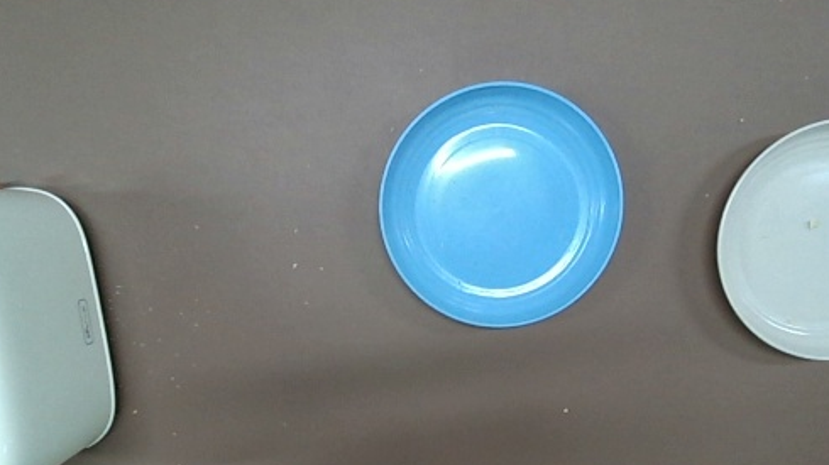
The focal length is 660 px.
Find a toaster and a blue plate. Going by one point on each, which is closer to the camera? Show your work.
Toaster: at (19, 332), depth ≈ 44.6 cm
Blue plate: at (503, 203), depth ≈ 55.1 cm
Comparison: 44.6 < 55.1
Closer: toaster
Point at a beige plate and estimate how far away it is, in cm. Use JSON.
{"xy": [828, 237], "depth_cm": 54.8}
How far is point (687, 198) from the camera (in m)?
0.55
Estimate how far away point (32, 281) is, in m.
0.47
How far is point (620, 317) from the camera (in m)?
0.57
